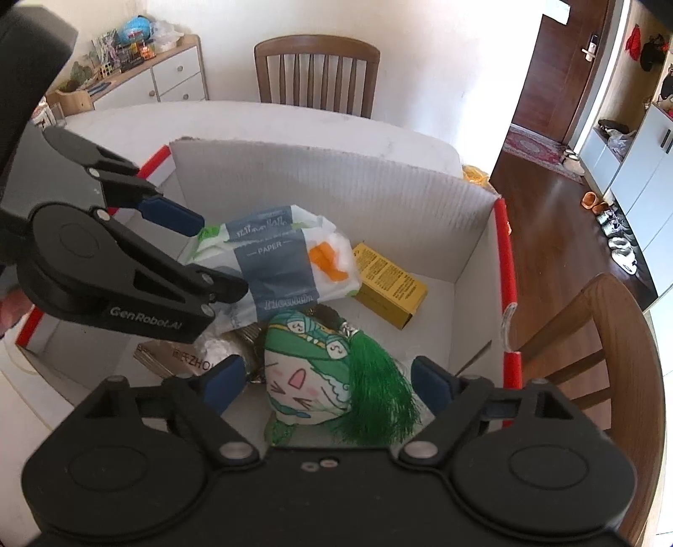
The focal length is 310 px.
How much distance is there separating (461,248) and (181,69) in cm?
131.1

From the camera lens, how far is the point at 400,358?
0.788 feet

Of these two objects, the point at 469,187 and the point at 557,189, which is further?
the point at 557,189

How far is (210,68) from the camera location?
1.065m

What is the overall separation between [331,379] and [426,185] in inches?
5.84

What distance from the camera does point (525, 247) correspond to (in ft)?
4.567

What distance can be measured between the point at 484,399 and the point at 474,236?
18.4 centimetres

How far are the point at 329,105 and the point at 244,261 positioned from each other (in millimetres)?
1106

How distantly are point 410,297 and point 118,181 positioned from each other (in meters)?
0.215

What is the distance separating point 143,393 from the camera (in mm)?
76

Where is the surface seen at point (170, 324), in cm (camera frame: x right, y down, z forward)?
(-6.6, 1.5, 11.7)

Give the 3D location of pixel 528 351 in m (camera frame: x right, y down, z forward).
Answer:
(0.335, 0.108, 0.445)

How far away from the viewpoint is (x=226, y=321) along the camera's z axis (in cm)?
19.8

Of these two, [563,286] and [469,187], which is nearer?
[469,187]

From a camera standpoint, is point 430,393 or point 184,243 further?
point 184,243

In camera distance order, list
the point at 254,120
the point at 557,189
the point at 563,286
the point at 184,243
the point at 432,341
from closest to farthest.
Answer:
the point at 432,341, the point at 184,243, the point at 254,120, the point at 563,286, the point at 557,189

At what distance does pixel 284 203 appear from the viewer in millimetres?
261

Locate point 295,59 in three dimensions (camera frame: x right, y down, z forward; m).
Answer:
(-0.127, -0.838, 0.928)

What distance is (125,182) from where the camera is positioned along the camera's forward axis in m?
0.147

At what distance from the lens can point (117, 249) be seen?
0.324 feet

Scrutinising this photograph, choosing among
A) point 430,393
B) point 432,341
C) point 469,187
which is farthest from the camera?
point 432,341

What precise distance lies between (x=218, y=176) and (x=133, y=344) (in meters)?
0.169

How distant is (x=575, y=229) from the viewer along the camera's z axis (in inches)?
59.46
